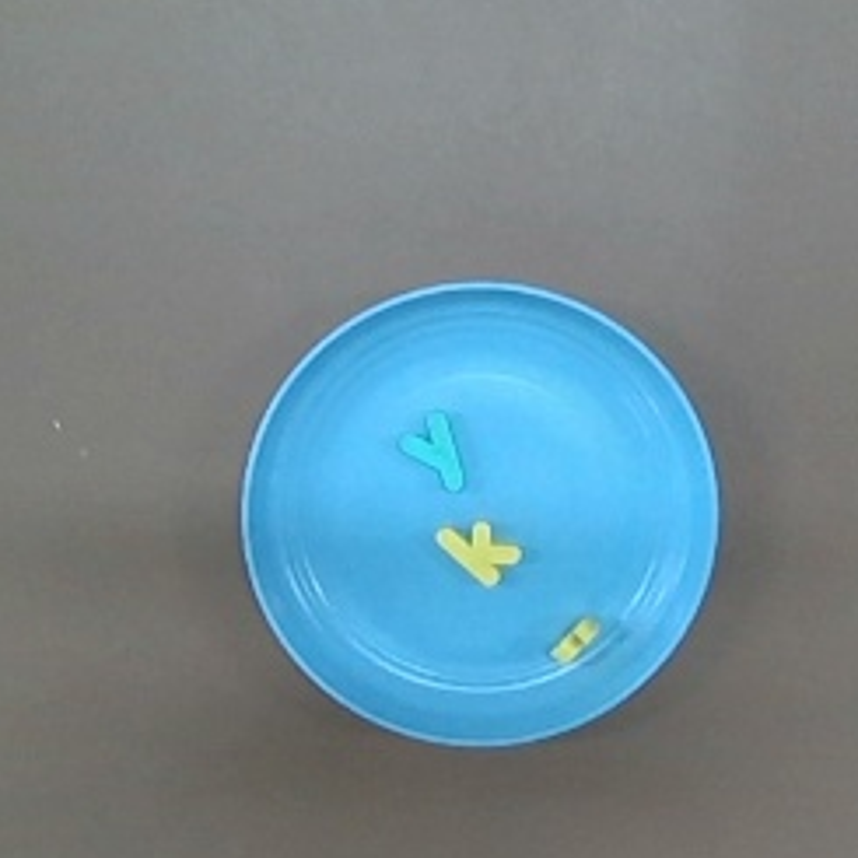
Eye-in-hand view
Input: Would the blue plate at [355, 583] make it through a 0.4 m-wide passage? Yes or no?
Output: yes
